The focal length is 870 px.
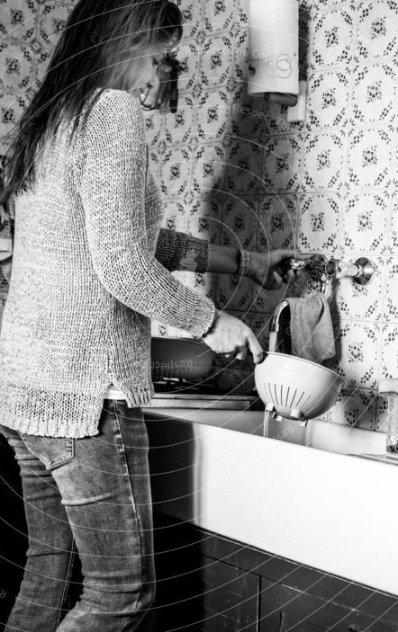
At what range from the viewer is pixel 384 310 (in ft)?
4.33

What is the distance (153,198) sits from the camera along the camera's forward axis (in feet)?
3.28

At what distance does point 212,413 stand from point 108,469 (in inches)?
18.9

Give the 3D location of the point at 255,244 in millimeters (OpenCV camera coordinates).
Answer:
(101, -128, 1561)

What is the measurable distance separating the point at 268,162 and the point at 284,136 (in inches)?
2.2

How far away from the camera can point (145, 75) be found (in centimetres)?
104

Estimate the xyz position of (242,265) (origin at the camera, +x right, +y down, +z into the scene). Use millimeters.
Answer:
(70, -81, 1388)

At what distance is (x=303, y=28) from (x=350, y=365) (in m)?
0.58

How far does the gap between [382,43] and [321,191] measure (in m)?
0.25

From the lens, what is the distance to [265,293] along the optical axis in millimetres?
1539

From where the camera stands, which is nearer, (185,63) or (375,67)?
(375,67)

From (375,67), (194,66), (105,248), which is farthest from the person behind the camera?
(194,66)

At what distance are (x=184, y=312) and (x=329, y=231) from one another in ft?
1.64

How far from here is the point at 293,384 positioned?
117cm

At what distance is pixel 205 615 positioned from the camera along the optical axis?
1.12 meters

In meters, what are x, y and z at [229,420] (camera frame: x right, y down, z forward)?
(0.05, 0.17, 1.43)

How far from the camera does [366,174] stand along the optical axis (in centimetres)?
134

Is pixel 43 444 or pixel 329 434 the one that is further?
pixel 329 434

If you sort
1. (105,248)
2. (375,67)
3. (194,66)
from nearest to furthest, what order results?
(105,248)
(375,67)
(194,66)

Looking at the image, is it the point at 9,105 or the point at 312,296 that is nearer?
the point at 312,296

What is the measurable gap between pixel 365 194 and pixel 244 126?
13.0 inches

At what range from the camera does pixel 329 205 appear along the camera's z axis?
1408mm

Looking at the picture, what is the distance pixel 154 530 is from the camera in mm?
1182
